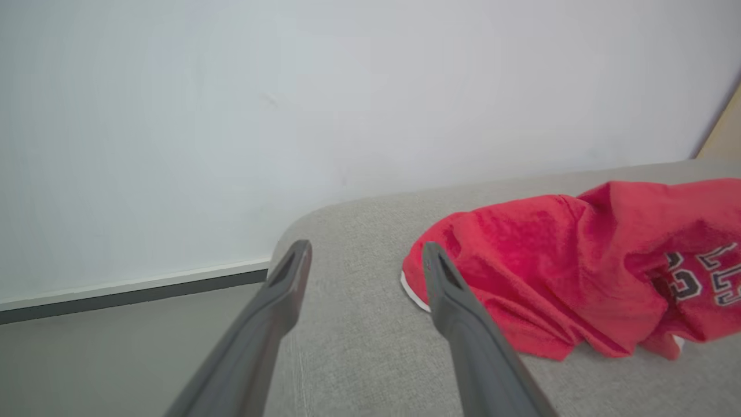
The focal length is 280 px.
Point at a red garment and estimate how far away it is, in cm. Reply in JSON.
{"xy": [550, 273], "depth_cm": 19.2}
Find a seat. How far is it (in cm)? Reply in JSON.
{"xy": [358, 324], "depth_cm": 22.8}
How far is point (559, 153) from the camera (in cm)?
75.2
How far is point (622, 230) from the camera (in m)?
0.163
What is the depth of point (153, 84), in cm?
44.8
